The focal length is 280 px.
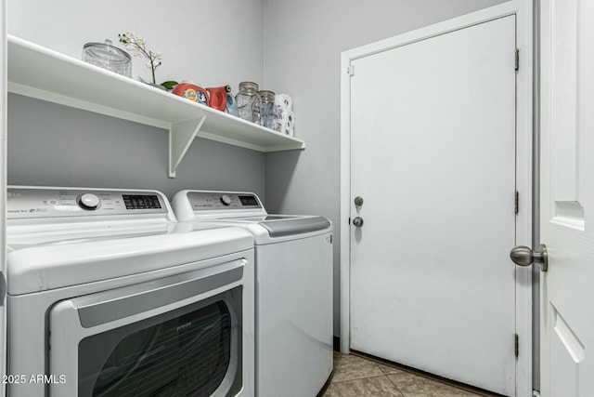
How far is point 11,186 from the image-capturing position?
95 centimetres

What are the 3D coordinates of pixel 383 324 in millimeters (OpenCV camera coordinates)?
(547, 789, 1774)

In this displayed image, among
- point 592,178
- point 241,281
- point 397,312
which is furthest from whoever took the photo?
point 397,312

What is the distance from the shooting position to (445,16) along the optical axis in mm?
1604

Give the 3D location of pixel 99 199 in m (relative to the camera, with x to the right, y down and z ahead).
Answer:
(-0.81, 0.00, 1.16)

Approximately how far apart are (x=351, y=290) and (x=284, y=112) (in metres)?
1.33

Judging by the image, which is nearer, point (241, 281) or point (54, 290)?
point (54, 290)

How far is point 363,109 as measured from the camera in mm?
1856

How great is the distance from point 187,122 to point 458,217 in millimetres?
1573

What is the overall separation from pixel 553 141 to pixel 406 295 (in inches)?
50.8

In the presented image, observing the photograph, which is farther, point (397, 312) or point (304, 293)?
point (397, 312)

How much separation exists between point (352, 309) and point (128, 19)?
209 centimetres

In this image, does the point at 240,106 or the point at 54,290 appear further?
the point at 240,106

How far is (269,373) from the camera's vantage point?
1088 millimetres

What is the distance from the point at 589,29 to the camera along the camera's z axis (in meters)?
0.46

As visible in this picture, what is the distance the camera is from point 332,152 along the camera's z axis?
1.99 m

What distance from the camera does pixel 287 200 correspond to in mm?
2197

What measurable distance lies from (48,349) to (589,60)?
108 cm

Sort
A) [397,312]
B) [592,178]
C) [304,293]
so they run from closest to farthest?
[592,178] → [304,293] → [397,312]

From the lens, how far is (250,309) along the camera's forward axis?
100cm

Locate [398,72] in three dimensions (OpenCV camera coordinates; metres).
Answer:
(0.62, -0.77, 1.73)

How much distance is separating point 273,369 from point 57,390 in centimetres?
74

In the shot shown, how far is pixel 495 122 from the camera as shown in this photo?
1.46 meters
